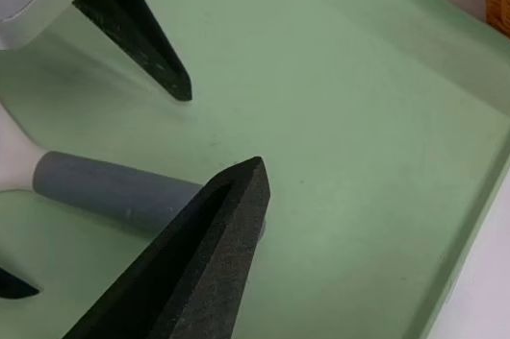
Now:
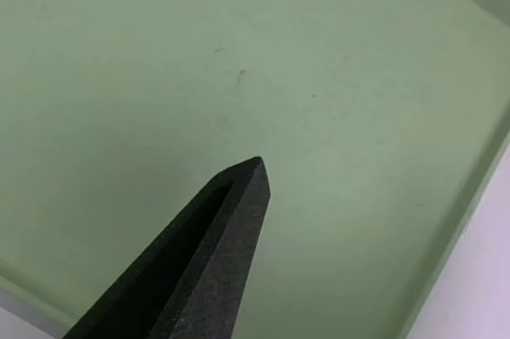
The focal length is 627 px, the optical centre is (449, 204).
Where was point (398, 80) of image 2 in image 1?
[381, 160]
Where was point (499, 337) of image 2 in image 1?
out of view
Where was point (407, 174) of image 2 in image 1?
[391, 249]
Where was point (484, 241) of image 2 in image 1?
[466, 308]
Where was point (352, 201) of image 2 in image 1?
[340, 277]
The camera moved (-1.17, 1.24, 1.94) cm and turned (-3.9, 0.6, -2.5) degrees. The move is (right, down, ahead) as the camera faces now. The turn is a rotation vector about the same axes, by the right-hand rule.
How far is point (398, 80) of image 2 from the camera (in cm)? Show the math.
In image 1: (381, 160)
Lens distortion: small
Corrected for the turn = (381, 160) rotated by (3.9, -0.6, 2.5) degrees = (377, 114)
Shift in y = 114 - 80 = 34 px
Pixels from centre = 114 - 204 = -90 px
Depth = (focal length * move down - pixels from centre * move ahead) / shift = (627 * 1.24 - (-90) * 1.94) / 34 = (777.48 - (-174.6)) / 34 = 952.08 / 34 = 28.0 cm
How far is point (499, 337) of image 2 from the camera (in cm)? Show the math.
In image 1: out of view, so can't triangulate
Depth: about 25.2 cm
